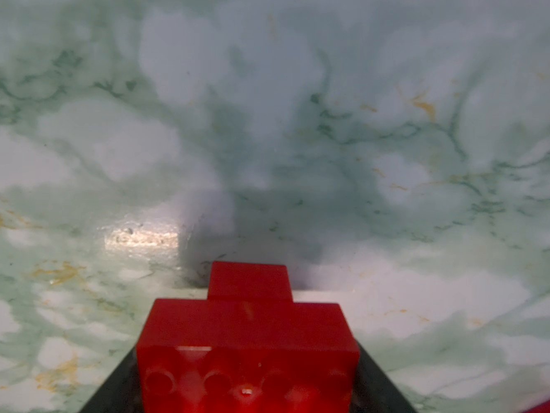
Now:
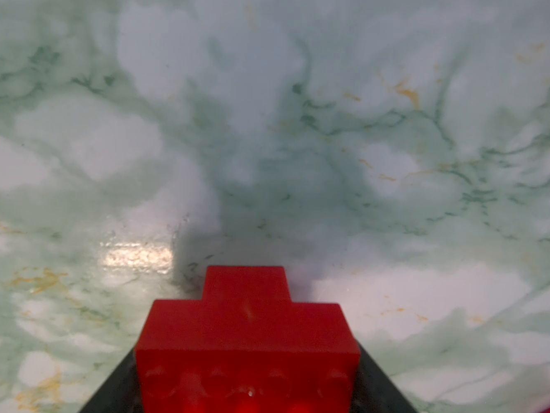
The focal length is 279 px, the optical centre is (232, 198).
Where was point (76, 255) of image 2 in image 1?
[94, 250]
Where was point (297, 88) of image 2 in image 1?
[315, 98]
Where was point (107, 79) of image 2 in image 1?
[128, 84]
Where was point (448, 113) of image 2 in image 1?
[463, 127]
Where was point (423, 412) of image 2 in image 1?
[419, 405]
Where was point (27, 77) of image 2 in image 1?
[50, 80]
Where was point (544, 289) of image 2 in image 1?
[543, 296]
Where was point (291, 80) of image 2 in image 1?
[310, 90]
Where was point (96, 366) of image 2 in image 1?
[111, 353]
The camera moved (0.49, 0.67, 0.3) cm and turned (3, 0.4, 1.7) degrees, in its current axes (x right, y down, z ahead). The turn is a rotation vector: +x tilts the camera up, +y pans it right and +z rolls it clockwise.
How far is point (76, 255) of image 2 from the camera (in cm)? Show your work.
Same point in image 1: (94, 250)
Lens distortion: small
Corrected for the turn = (94, 250) rotated by (-3, -0.4, -1.7) degrees = (92, 270)
Disparity in x = 92 − 76 = 16 px
Pixels from centre = 92 − 232 = -140 px
Depth = (focal length × move right − pixels from centre × move ahead) ÷ disparity = (279 × 0.49 − (-140) × 0.3) ÷ 16 = (136.71 − (-42)) ÷ 16 = 178.71 ÷ 16 = 11.2 cm
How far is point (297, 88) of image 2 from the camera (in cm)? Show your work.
Same point in image 1: (315, 98)
Lens distortion: small, but non-square pixels can throw off triangulation
Estimated depth ≈ 9.2 cm
